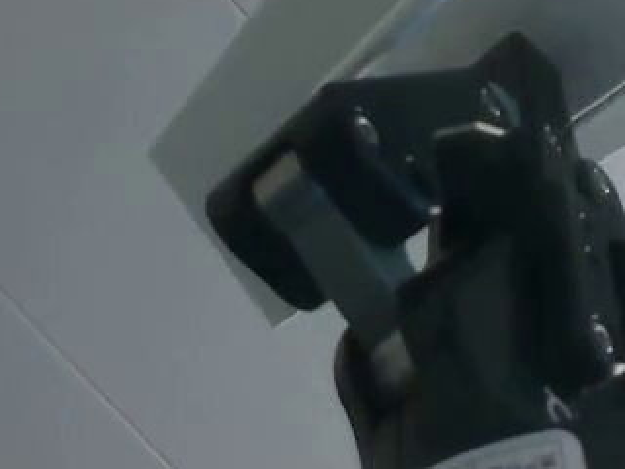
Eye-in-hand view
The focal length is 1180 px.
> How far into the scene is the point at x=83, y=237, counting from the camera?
~1.31 m
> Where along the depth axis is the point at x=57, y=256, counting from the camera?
~1.31 m
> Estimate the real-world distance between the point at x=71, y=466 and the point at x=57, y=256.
~0.23 m
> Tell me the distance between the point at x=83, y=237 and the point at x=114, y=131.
~0.12 m
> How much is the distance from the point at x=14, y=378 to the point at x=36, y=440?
~0.07 m
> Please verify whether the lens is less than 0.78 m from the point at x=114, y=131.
no
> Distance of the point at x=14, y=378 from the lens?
~1.32 m
